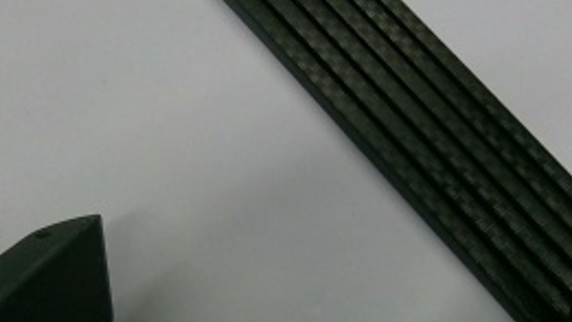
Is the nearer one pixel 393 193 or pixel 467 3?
pixel 393 193

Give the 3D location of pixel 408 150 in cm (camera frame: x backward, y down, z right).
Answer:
(-11.5, -0.3, 3.0)

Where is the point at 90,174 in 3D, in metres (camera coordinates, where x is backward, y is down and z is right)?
(-0.116, 0.003, -0.047)

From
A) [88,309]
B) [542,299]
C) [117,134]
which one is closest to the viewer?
[88,309]

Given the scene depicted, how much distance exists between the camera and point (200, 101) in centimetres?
12.5

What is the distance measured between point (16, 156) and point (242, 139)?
55mm

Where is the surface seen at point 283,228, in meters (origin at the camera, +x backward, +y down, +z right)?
(-0.110, 0.016, 0.000)

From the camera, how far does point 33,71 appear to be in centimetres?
12.9

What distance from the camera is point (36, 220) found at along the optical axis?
4.35 inches

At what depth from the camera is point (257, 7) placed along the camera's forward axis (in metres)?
0.13

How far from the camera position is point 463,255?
105mm

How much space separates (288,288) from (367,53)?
0.06 meters

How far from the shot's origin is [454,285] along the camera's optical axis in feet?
0.34

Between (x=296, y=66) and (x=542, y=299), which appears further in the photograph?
(x=296, y=66)

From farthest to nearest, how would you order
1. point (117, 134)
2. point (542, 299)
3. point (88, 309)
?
1. point (117, 134)
2. point (542, 299)
3. point (88, 309)

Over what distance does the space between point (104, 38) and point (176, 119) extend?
0.03 m

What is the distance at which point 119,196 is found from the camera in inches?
4.47

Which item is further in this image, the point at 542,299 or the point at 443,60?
the point at 443,60

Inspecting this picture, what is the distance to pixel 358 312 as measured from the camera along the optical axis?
0.334 feet

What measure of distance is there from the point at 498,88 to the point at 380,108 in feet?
0.11

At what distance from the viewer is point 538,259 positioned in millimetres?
104

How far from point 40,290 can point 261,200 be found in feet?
0.18

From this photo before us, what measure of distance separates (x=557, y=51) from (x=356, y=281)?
8.8 centimetres
